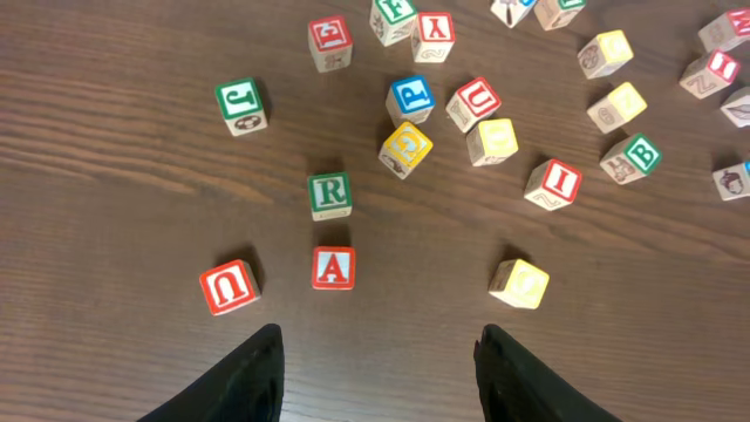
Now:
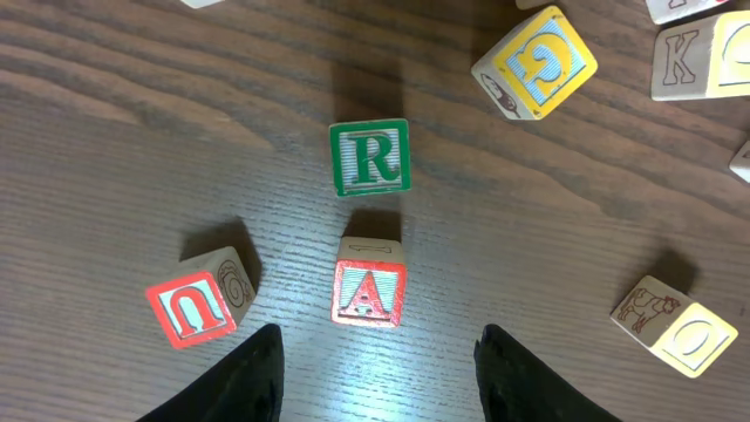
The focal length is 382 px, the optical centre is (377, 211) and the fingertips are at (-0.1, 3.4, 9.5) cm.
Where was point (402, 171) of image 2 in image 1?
[346, 197]
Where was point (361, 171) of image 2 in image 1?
[325, 198]
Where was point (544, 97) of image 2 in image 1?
[411, 159]
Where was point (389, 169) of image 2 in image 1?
[339, 197]
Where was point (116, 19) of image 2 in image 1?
[193, 143]
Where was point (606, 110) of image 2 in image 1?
[451, 173]
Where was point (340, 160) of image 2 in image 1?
[314, 193]
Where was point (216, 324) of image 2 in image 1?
[242, 295]
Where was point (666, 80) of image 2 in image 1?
[473, 154]
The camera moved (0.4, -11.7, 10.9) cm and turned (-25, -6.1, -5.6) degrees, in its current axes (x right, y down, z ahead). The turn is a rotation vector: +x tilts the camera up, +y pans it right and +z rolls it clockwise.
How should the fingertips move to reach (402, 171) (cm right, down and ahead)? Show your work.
Match in image 1: (346, 197)
Lens distortion: small
Without the rotation = (346, 197) rotated by (25, 6.1, 5.6) degrees = (397, 15)
Disparity in y = 15 - 171 = -156 px
Pixels from centre = 15 - 211 = -196 px
Depth = (focal length × move down - pixels from centre × move ahead) / disparity = (382 × (-11.7) - (-196) × 10.9) / (-156) = (-4469.4 - (-2136.4)) / (-156) = -2333 / (-156) = 15.0 cm
Right of the camera = (x - centre x) × depth / focal length = (402 - 377) × 15.0 / 382 = 1.0 cm
Down from the camera = (y - centre y) × depth / focal length = (171 - 211) × 15.0 / 382 = -1.6 cm
From the fingertips = (right, down, depth) - fingertips = (1.0, -1.6, 15.0) - (-0.1, 3.4, 9.5) = (1.1, -5.0, 5.5) cm
Between the fingers? no
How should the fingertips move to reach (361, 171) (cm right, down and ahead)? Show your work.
Match in image 1: (325, 198)
Lens distortion: small
Without the rotation = (325, 198) rotated by (25, 6.1, 5.6) degrees = (373, 14)
Disparity in y = 14 - 171 = -157 px
Pixels from centre = 14 - 211 = -197 px
Depth = (focal length × move down - pixels from centre × move ahead) / disparity = (382 × (-11.7) - (-197) × 10.9) / (-157) = (-4469.4 - (-2147.3)) / (-157) = -2322.1 / (-157) = 14.8 cm
Right of the camera = (x - centre x) × depth / focal length = (361 - 377) × 14.8 / 382 = -0.6 cm
Down from the camera = (y - centre y) × depth / focal length = (171 - 211) × 14.8 / 382 = -1.5 cm
From the fingertips = (right, down, depth) - fingertips = (-0.6, -1.5, 14.8) - (-0.1, 3.4, 9.5) = (-0.5, -4.9, 5.3) cm
Between the fingers? no
